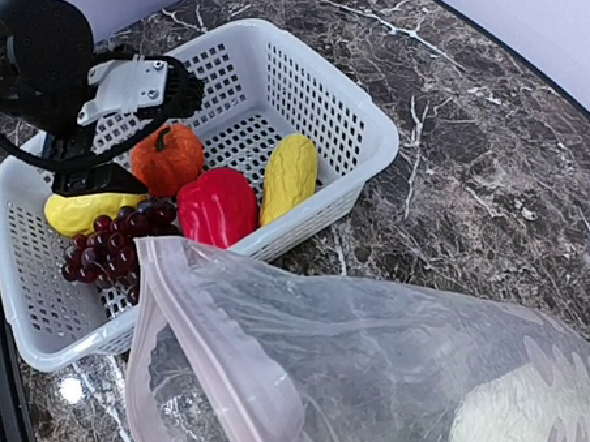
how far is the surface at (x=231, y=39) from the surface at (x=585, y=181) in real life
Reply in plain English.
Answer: Looks like 41.2 cm.
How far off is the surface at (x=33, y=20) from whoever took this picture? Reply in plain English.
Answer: It's about 20.4 cm away.
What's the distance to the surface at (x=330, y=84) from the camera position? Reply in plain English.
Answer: Maybe 38.6 cm.
